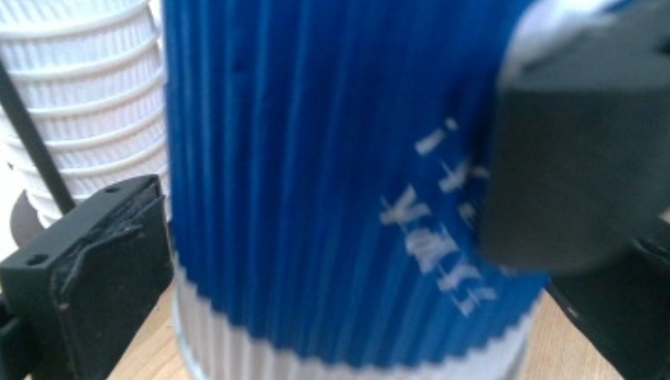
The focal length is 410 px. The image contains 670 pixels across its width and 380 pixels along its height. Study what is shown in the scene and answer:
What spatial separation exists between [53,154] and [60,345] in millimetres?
126

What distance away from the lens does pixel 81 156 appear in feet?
0.541

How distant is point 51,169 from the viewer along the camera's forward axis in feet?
0.511

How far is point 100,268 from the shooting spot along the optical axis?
68mm

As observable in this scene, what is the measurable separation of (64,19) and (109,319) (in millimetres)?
114

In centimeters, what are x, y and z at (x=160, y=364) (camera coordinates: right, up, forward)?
(-7.5, -7.4, 16.8)

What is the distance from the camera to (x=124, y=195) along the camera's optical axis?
8.2cm

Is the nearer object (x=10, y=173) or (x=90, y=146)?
(x=90, y=146)

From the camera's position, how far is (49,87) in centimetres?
14.4

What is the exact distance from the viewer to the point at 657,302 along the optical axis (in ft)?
0.210

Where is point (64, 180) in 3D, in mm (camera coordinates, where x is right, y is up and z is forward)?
(-115, 4, 169)

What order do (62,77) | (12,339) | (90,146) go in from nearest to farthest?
(12,339)
(62,77)
(90,146)

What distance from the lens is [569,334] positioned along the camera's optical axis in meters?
0.197

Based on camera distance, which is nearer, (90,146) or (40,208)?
(90,146)

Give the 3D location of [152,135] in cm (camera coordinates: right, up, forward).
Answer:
(-8.3, 2.4, 18.2)

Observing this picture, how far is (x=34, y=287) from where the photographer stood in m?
0.060

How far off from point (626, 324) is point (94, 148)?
18.2 centimetres

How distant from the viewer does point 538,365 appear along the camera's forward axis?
18.3cm

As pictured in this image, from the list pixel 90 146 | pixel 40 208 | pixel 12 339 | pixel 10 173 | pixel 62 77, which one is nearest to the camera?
pixel 12 339

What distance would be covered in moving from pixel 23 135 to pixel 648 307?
185 mm

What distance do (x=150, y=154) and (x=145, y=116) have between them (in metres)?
0.019

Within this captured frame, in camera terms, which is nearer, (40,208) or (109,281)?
(109,281)
